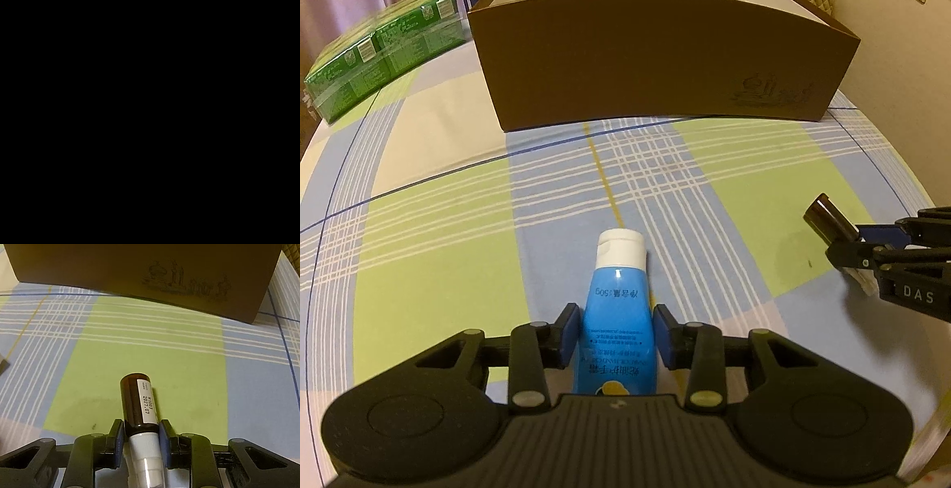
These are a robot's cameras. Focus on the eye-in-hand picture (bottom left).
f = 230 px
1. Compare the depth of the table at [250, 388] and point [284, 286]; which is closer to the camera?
table at [250, 388]
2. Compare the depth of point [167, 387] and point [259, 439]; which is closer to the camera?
point [259, 439]
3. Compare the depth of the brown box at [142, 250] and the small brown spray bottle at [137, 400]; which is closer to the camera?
small brown spray bottle
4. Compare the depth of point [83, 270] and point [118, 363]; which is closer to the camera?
point [118, 363]
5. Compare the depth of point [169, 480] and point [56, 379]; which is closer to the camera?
point [169, 480]
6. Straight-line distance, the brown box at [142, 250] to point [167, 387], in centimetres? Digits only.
13.7
